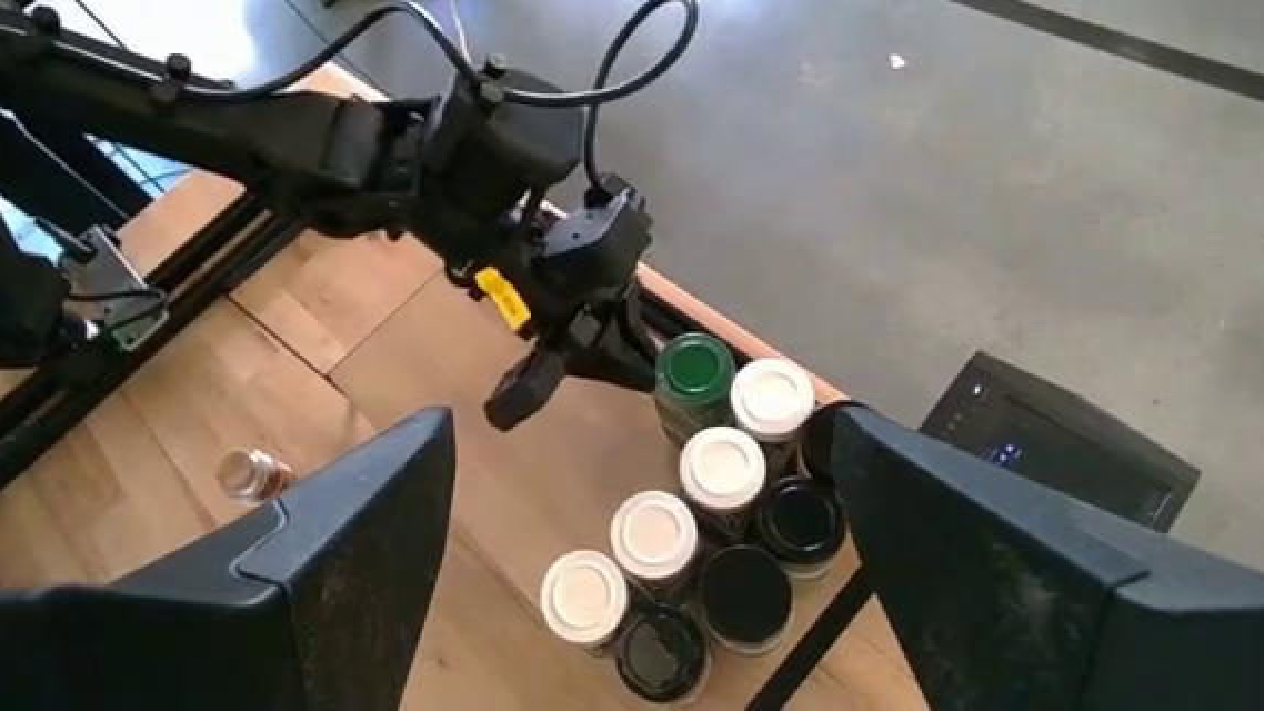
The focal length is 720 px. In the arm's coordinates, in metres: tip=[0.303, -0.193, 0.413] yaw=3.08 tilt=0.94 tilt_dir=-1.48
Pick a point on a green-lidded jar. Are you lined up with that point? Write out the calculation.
Green-lidded jar: pixel (691, 365)
Spot straight below the gripper: (732, 680)
Error right in the image ≈ -0.002 m
Error up in the image ≈ 0.153 m
Image right, in the arm's axes = (cos(yaw), sin(yaw)) = (cos(3.08), sin(3.08)) = (-0.998, 0.062)
Image up, in the arm's axes = (-sin(yaw), cos(yaw)) = (-0.062, -0.998)
Move = error right * image right + error up * image up = -0.002 * (-0.998, 0.062) + 0.153 * (-0.062, -0.998) = (-0.007, -0.153) m
Target = tip + move = (0.303, -0.193) + (-0.007, -0.153) = (0.296, -0.346) m
Distance to move = sqrt((-0.007)^2 + (-0.153)^2) = 0.153 m
Lined up (within 0.02 m)? 0.153 >= 0.02, so no
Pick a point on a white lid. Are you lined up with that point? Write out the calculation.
White lid: pixel (723, 456)
Spot straight below the gripper: (732, 680)
Error right in the image ≈ 0.009 m
Error up in the image ≈ 0.098 m
Image right, in the arm's axes = (cos(yaw), sin(yaw)) = (cos(3.08), sin(3.08)) = (-0.998, 0.062)
Image up, in the arm's axes = (-sin(yaw), cos(yaw)) = (-0.062, -0.998)
Move = error right * image right + error up * image up = 0.009 * (-0.998, 0.062) + 0.098 * (-0.062, -0.998) = (-0.015, -0.097) m
Target = tip + move = (0.303, -0.193) + (-0.015, -0.097) = (0.288, -0.290) m
Distance to move = sqrt((-0.015)^2 + (-0.097)^2) = 0.098 m
Lined up (within 0.02 m)? 0.098 >= 0.02, so no
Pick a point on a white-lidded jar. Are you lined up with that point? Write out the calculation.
White-lidded jar: pixel (771, 389)
Spot straight below the gripper: (732, 680)
Error right in the image ≈ 0.040 m
Error up in the image ≈ 0.134 m
Image right, in the arm's axes = (cos(yaw), sin(yaw)) = (cos(3.08), sin(3.08)) = (-0.998, 0.062)
Image up, in the arm's axes = (-sin(yaw), cos(yaw)) = (-0.062, -0.998)
Move = error right * image right + error up * image up = 0.040 * (-0.998, 0.062) + 0.134 * (-0.062, -0.998) = (-0.048, -0.131) m
Target = tip + move = (0.303, -0.193) + (-0.048, -0.131) = (0.255, -0.324) m
Distance to move = sqrt((-0.048)^2 + (-0.131)^2) = 0.140 m
Lined up (within 0.02 m)? 0.140 >= 0.02, so no
